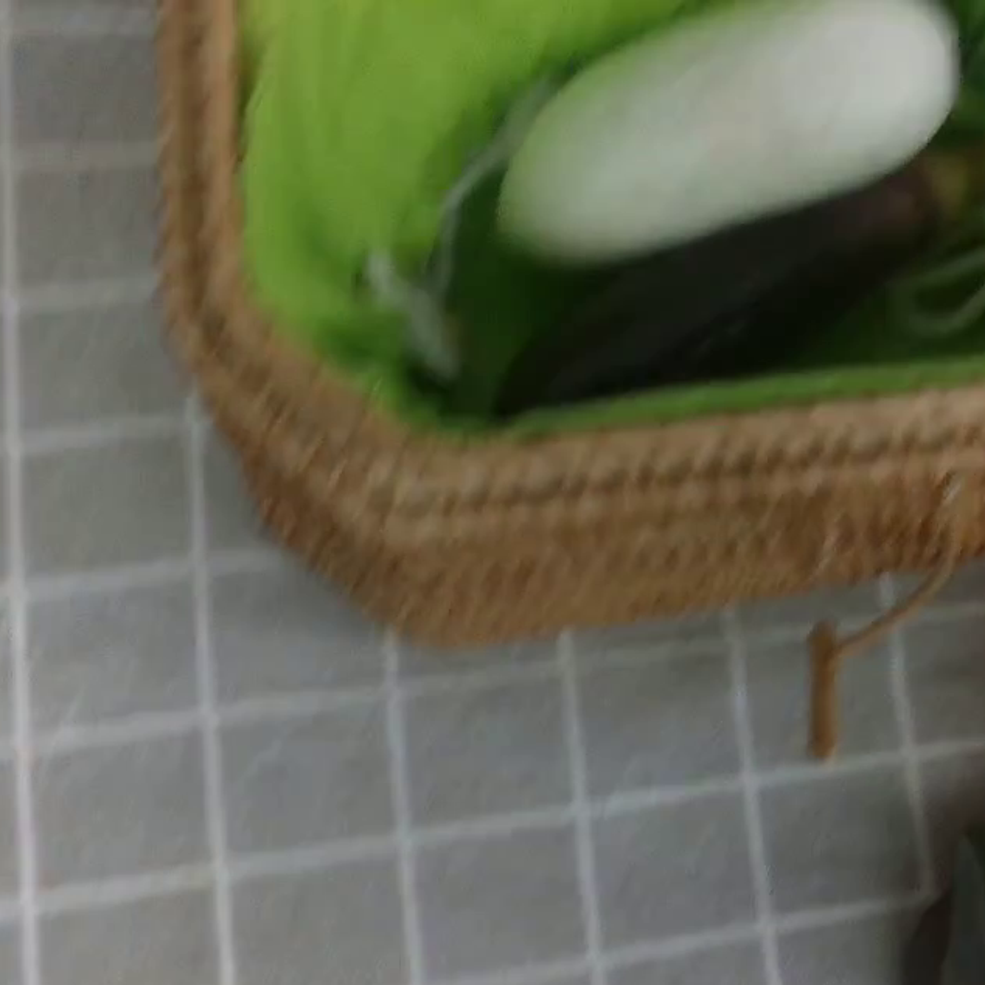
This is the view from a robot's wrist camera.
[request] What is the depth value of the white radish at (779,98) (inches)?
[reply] About 14.7 inches from the camera.
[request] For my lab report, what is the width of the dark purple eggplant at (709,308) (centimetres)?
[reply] Probably around 3.8 centimetres.
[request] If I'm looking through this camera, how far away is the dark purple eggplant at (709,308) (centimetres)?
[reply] Depth: 37.0 centimetres.
